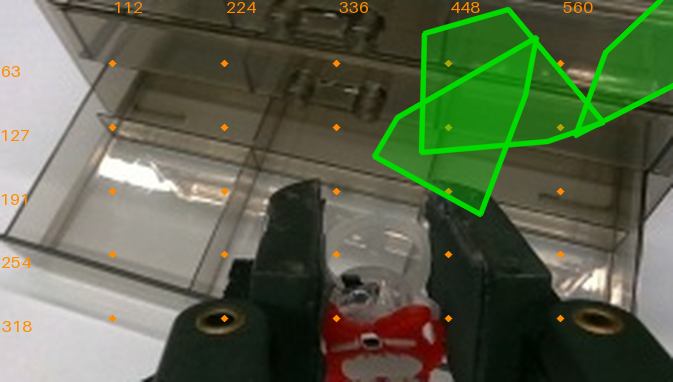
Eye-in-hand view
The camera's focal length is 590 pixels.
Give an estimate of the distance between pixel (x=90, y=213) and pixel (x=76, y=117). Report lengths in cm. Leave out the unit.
4.1
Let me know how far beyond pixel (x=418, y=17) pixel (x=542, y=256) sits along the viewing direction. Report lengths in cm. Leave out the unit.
5.2
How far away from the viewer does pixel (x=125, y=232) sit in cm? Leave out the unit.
24.2
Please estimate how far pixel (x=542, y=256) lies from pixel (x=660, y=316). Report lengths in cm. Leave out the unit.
4.4
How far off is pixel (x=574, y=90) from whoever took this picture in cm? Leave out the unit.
17.4
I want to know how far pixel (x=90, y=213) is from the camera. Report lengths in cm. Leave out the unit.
24.7
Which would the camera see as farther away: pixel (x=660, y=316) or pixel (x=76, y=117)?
pixel (x=76, y=117)
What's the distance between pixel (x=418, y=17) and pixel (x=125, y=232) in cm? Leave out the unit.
14.9
